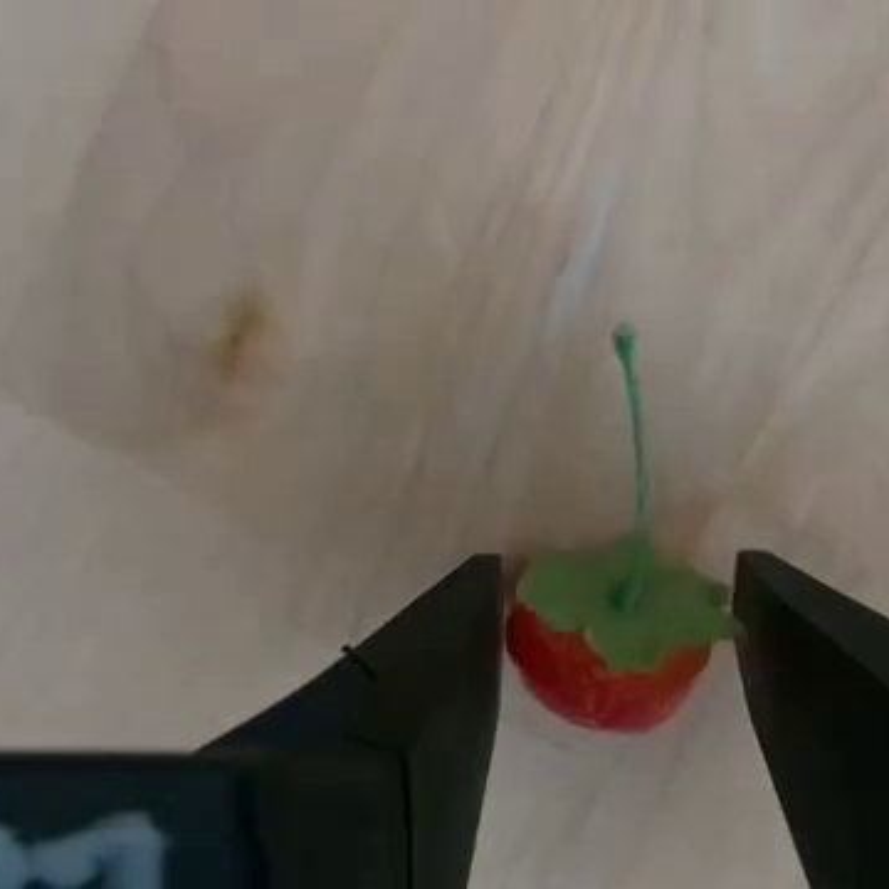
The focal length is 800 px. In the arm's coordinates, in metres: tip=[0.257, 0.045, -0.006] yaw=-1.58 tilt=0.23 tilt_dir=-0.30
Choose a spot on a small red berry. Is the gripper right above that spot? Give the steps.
Small red berry: at (606, 665)
Where the gripper would land: (615, 585)
Gap right in the picture ≈ -0.002 m
Gap up in the picture ≈ -0.009 m
Picture right, in the arm's axes = (cos(yaw), sin(yaw)) = (cos(-1.58), sin(-1.58)) = (-0.009, -1.000)
Picture up, in the arm's axes = (-sin(yaw), cos(yaw)) = (1.000, -0.009)
Move = gap right * picture right + gap up * picture up = -0.002 * (-0.009, -1.000) + (-0.009) * (1.000, -0.009) = (-0.009, 0.002) m
Goal = tip + move = (0.257, 0.045) + (-0.009, 0.002) = (0.248, 0.047) m
Length of the move = sqrt((-0.009)^2 + 0.002^2) = 0.009 m
Lined up (within 0.02 m)? 0.009 < 0.02, so yes
